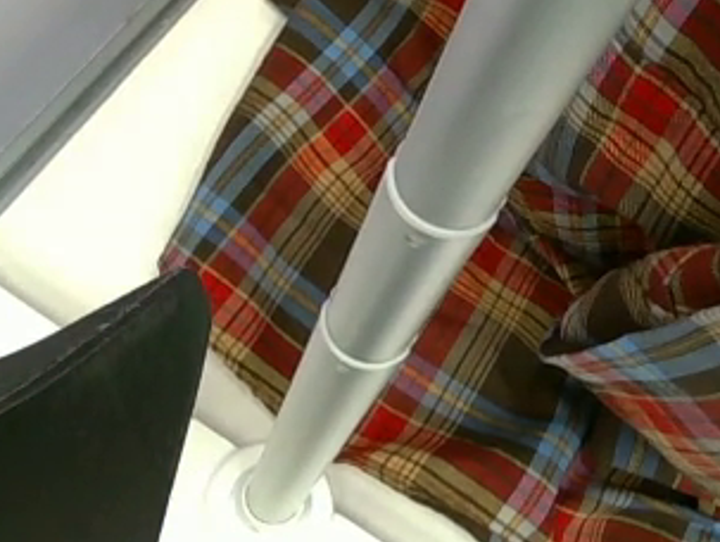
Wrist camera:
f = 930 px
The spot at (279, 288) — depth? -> 48 cm
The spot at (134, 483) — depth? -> 13 cm
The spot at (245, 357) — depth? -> 46 cm
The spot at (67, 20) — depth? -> 52 cm
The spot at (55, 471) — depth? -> 11 cm
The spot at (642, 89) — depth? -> 30 cm
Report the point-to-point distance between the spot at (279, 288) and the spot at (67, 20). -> 19 cm
